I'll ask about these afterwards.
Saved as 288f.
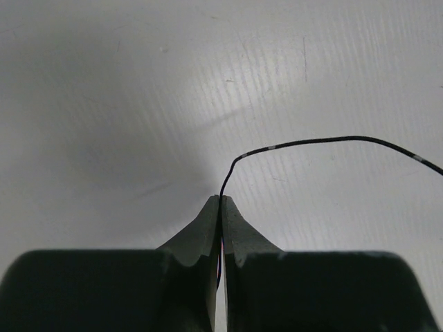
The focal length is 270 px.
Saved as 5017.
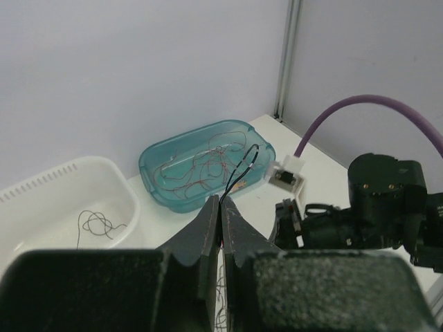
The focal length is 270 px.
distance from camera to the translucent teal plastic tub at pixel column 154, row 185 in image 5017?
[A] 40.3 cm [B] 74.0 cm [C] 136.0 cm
B
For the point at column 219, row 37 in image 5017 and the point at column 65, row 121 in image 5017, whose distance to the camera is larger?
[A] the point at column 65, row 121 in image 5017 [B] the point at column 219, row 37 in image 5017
B
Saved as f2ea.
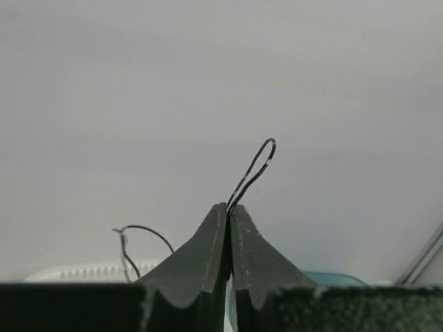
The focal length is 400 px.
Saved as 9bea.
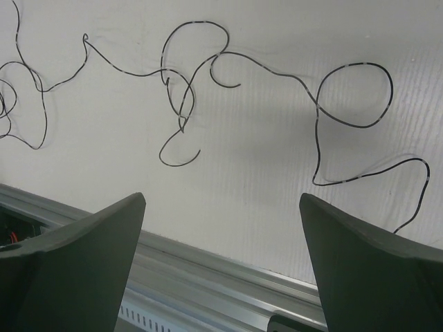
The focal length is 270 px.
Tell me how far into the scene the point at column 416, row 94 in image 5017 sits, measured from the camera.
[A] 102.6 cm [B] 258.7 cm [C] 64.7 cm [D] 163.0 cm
C
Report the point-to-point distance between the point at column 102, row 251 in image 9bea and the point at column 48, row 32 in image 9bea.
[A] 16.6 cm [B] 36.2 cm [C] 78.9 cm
B
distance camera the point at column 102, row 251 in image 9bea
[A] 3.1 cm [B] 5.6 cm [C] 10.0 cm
C
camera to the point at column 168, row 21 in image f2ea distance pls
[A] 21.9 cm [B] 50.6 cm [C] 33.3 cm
B
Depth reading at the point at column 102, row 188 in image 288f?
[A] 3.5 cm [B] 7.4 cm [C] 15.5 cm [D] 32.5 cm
C
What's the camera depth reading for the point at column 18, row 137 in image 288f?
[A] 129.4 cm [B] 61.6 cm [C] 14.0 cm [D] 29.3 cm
C
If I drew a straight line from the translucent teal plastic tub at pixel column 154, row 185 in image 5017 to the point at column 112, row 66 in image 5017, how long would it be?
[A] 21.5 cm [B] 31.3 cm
B
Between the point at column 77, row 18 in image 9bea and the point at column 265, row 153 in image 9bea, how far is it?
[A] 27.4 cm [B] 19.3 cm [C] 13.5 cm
A
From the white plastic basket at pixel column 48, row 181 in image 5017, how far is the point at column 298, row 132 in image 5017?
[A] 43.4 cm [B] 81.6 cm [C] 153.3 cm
B
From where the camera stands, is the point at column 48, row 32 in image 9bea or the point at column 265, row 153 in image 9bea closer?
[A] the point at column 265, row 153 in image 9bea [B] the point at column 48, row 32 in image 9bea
A
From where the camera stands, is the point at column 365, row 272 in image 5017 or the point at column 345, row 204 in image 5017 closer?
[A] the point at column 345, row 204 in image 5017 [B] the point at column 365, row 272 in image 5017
B
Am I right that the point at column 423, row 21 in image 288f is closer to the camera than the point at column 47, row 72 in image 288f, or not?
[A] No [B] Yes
A
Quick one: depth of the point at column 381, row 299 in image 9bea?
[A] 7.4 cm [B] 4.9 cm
A
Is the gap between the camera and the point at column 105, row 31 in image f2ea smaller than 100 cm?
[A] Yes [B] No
A
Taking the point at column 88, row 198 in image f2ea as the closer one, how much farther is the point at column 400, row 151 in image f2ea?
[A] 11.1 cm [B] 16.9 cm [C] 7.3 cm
B
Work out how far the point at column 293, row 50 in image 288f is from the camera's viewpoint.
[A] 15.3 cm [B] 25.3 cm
A
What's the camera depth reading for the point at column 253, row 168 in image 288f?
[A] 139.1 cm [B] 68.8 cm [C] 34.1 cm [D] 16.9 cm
D
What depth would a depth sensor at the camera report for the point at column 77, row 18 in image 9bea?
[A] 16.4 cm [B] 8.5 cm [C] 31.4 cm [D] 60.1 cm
C
